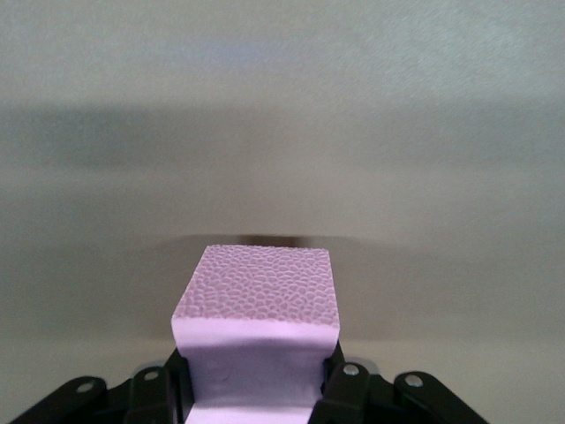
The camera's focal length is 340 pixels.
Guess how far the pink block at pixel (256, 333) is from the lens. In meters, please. It's 0.119 m away.
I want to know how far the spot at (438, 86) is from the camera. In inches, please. 6.5 in.
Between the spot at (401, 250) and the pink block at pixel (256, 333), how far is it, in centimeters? Straight line: 11.1 cm.
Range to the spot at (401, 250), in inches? Depth: 7.7 in.
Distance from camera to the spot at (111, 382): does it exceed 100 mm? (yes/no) Yes
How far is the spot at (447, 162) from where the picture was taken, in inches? The depth is 7.0 in.
